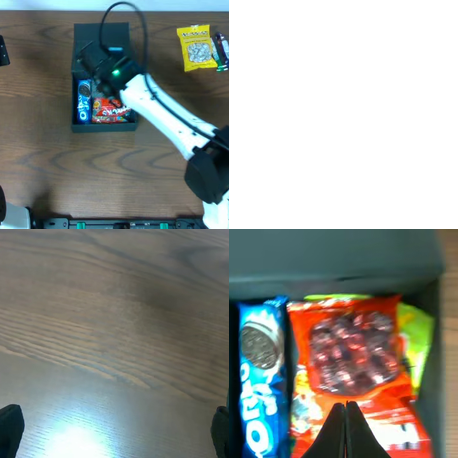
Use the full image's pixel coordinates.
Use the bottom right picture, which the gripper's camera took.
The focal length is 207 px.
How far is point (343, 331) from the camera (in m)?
0.181
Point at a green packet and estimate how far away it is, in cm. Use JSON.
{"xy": [416, 343], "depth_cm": 17.8}
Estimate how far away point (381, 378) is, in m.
0.172
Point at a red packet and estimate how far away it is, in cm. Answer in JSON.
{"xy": [350, 356], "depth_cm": 17.8}
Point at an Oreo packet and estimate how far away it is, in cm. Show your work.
Position in the image: (261, 381)
Endpoints: (241, 378), (286, 377)
Apparent size = √((286 − 241)² + (378 − 377)²) = 45 px
Actual size ≈ 4.2 cm
Depth = focal length × actual size ÷ apparent size = 207 × 4.2 ÷ 45 = 19.3 cm
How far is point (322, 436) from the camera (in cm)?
6.3
